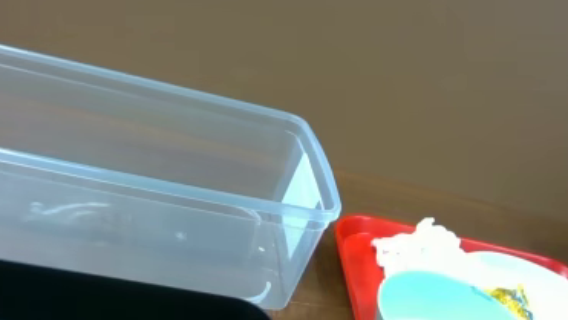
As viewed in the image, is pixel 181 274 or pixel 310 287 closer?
pixel 181 274

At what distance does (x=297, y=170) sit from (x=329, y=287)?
107 millimetres

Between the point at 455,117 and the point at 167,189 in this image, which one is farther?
the point at 455,117

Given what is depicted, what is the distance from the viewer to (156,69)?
57.9 cm

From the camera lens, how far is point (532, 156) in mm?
678

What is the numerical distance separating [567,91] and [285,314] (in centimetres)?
49.0

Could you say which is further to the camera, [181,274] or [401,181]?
[401,181]

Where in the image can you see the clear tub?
[74, 166]

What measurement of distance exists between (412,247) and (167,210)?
9.28 inches

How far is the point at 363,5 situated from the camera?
57.0 centimetres

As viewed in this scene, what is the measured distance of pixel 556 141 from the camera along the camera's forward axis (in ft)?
2.20

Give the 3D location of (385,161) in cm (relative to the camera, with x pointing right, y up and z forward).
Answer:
(13.2, -0.3, 66.0)

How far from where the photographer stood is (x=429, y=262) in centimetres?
42.1

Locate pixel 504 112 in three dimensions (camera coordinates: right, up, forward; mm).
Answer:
(281, 59, 645)

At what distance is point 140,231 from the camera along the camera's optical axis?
317mm

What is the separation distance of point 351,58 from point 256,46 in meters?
0.11

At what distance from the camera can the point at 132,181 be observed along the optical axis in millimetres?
294

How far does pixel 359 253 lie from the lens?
47.5 cm
